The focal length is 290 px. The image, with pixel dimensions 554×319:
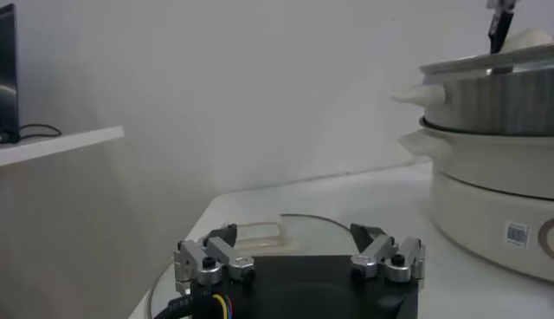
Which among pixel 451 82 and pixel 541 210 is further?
pixel 451 82

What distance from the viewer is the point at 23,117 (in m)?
0.683

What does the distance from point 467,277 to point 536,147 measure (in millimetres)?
146

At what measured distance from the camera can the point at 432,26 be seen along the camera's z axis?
598mm

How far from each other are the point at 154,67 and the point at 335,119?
1.406 ft

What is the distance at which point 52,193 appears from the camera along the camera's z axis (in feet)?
2.404

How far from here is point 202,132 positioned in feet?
2.225

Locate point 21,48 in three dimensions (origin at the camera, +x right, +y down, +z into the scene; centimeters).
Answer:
(-58.1, -26.3, 64.4)

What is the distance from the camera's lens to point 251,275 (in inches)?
5.98

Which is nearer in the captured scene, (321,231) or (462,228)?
(462,228)

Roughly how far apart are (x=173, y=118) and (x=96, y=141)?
253mm

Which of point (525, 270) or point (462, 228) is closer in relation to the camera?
point (525, 270)

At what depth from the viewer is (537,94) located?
22.8 cm

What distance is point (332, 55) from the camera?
62.3 cm

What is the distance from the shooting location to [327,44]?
61.7cm

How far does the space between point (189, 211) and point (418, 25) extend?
68.3 centimetres

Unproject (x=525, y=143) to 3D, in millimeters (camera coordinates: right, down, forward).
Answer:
(211, -18, 240)

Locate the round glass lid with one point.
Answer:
(299, 227)
